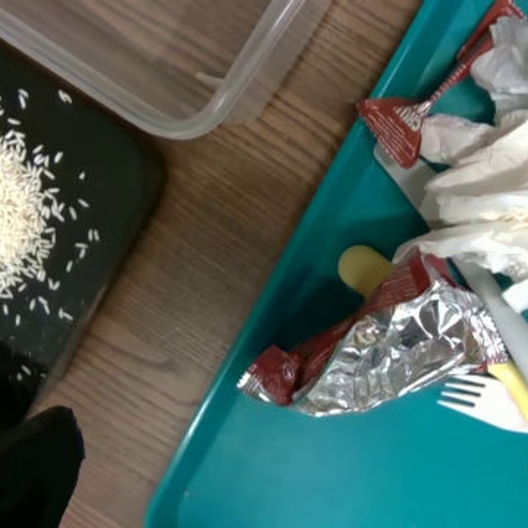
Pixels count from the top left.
Question: does the gripper's pointing line pass within 3 centimeters of the foil at pixel (402, 345)
Answer: nope

Question: does the gripper's pointing line pass within 3 centimeters of the red wrapper at pixel (402, 125)
Answer: nope

Question: does the gripper's pointing line pass within 3.9 centimeters of the napkin at pixel (527, 162)
Answer: nope

Question: Tell me whether the jaws would still fall short of the red wrapper at pixel (402, 125) once pushed 8 centimeters along their axis.
Answer: yep

Question: What depth does the camera see the napkin at pixel (527, 162) at? Use centimeters.
Answer: 18.8

